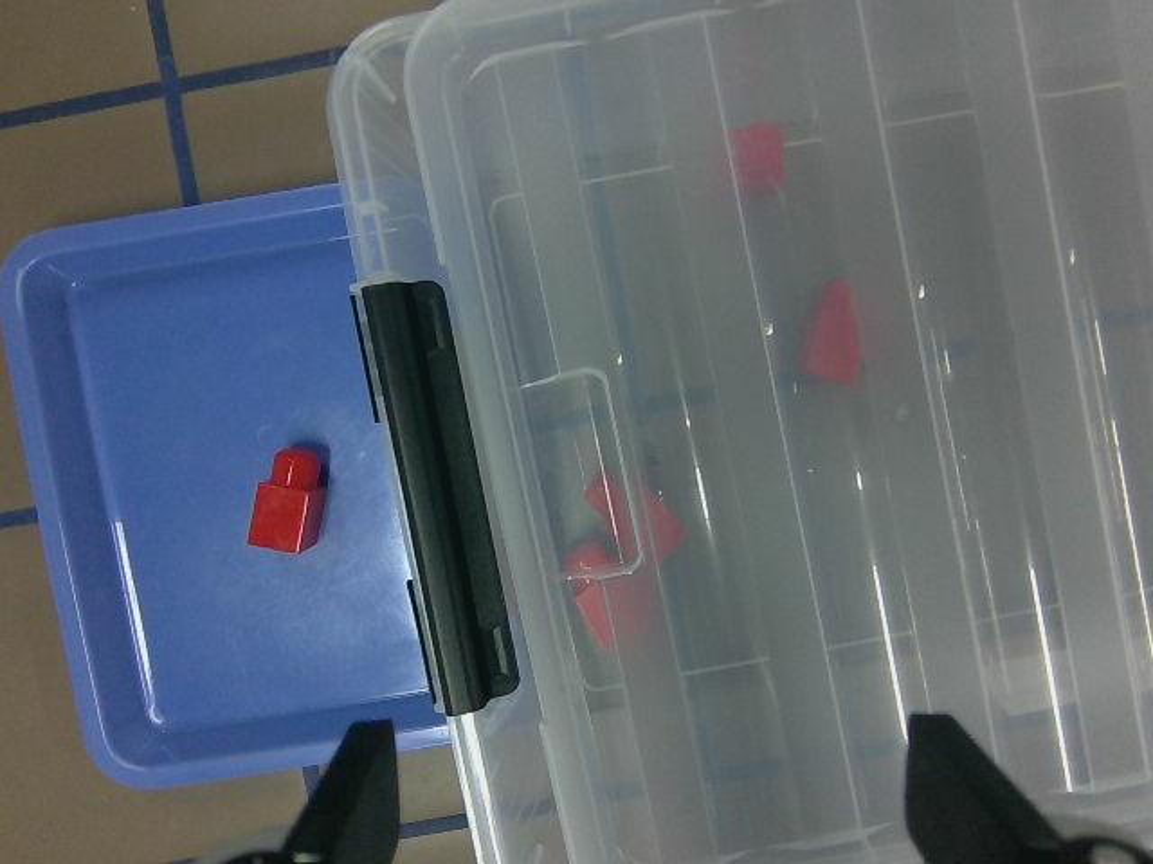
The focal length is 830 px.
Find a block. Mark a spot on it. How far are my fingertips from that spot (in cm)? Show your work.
Where the fingertips would meet: at (645, 733), depth ≈ 16.0 cm
Block: at (289, 506), depth ≈ 48.2 cm
Ahead = object depth - fingertip depth = 48.2 - 16.0 = 32.2 cm
Right of the fingertips ≈ -18.2 cm
Down from the fingertips ≈ -1.4 cm
Straight-line distance = sqrt(ahead^2 + right^2 + down^2) = sqrt(32.2^2 + (-18.2)^2 + (-1.4)^2) = 37.0 cm
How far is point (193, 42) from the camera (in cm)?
49.2
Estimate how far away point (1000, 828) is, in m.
0.11
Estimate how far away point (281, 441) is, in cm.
50.6
